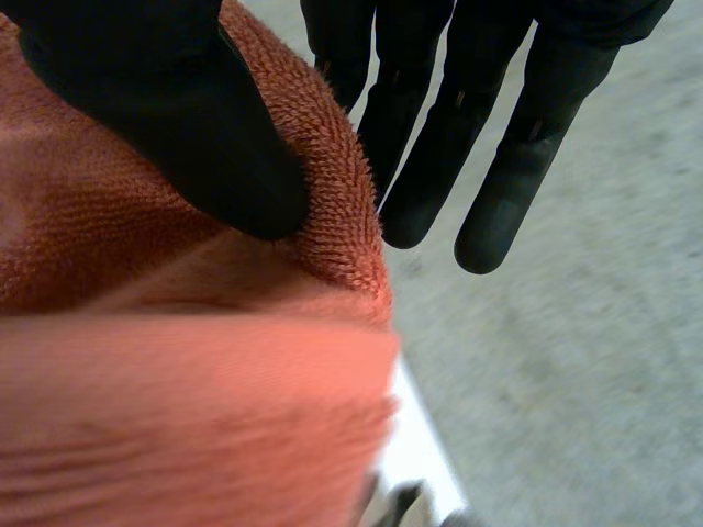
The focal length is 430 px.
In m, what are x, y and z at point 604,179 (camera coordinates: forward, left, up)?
(0.522, -0.312, 0.098)

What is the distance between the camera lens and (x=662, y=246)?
0.496m

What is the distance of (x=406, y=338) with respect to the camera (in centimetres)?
60.6

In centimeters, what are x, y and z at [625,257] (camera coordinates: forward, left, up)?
(51.0, -33.0, 0.3)

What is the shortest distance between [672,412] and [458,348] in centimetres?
24.5

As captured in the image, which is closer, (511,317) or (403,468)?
(403,468)

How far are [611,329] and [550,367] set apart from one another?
0.083m

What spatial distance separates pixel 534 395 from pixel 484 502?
0.510ft

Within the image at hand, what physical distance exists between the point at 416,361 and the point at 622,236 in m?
0.300

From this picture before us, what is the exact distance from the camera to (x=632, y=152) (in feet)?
1.679

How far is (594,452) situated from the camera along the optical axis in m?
0.513

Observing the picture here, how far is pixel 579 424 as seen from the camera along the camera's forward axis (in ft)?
1.706

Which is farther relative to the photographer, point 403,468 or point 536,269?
point 536,269

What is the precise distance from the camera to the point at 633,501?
0.496 metres

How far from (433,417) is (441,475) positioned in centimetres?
7.8

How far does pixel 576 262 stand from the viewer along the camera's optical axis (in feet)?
1.737

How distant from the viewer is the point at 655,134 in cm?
50.4

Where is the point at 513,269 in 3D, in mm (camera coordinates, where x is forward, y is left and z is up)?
(557, -214, -12)

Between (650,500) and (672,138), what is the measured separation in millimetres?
416

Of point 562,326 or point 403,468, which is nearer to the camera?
point 403,468

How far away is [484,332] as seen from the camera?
567mm
